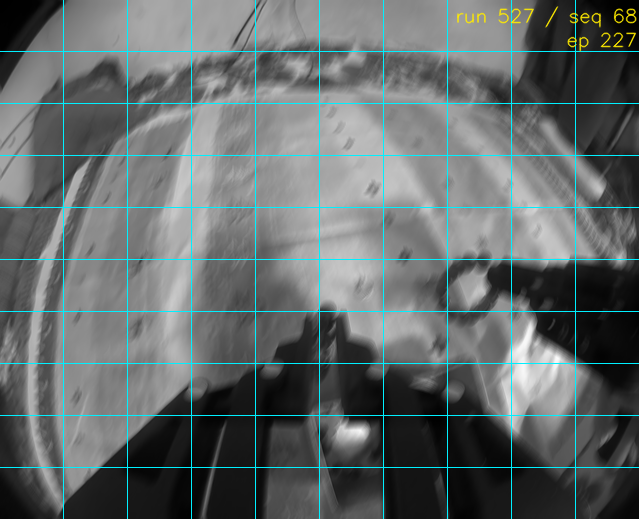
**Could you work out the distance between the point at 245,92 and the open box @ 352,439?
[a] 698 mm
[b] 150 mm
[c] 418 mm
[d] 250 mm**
[a]

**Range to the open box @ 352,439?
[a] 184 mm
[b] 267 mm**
[a]

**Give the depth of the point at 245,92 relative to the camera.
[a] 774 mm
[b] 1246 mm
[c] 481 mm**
[c]

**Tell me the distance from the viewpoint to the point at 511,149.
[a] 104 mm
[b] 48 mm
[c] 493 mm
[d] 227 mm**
[c]

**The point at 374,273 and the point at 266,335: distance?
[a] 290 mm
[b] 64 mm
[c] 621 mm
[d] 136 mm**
[d]

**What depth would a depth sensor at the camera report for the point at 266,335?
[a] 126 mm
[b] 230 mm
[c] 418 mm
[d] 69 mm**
[b]

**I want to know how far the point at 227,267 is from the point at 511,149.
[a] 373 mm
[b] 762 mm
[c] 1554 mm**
[b]

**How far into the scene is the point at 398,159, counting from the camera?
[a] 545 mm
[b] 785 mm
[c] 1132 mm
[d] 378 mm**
[d]

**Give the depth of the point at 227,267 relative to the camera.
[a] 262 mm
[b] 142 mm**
[a]

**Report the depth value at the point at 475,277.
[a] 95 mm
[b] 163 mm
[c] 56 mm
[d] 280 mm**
[d]

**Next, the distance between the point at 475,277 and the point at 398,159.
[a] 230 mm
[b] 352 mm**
[a]

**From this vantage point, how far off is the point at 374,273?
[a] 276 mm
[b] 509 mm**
[a]

